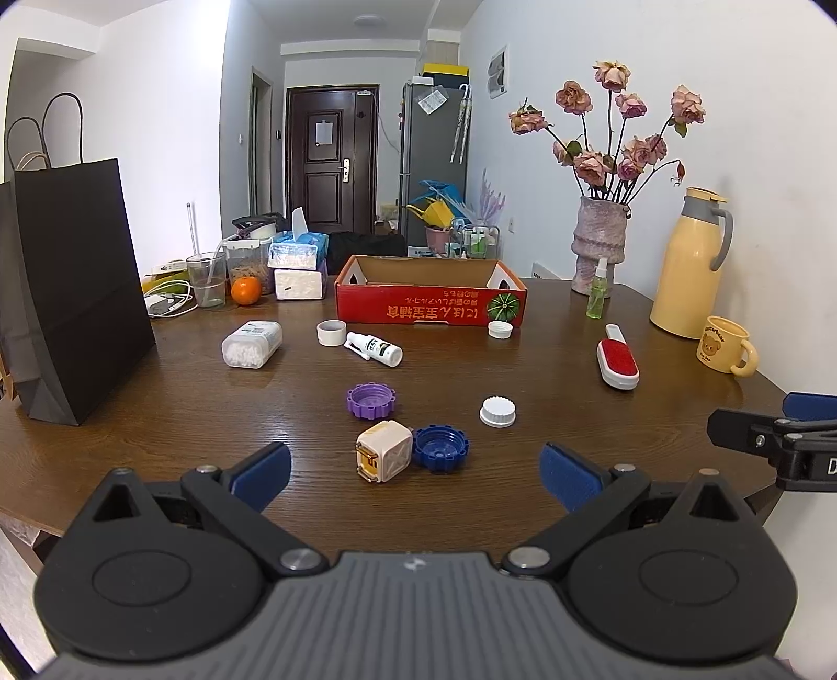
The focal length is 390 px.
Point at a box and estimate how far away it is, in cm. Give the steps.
Position in the image: (376, 289)
Edge pixels: (335, 288), (526, 293)
Size in pixels = √((526 - 335)² + (293 - 288)²) = 191 px
Physical size ≈ 32.1 cm
Depth = focal length · physical size / size in pixels = 390 · 32.1 / 191 = 65.5 cm
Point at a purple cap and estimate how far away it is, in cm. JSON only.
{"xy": [370, 400], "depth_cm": 44.0}
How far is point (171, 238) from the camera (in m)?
2.552
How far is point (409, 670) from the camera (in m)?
0.036
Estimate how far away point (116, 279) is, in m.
0.451
